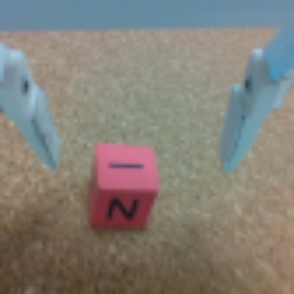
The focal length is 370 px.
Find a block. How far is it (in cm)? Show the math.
Pixel: (124, 183)
Edge pixels: (124, 145), (124, 225)
Apparent span = 225 - 145 = 80 px
Real span ≈ 4.7 cm
Depth = focal length * real span / apparent span = 370 * 4.7 / 80 = 21.7 cm
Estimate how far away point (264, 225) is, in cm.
24.7
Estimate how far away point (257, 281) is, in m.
0.217
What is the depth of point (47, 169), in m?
0.239
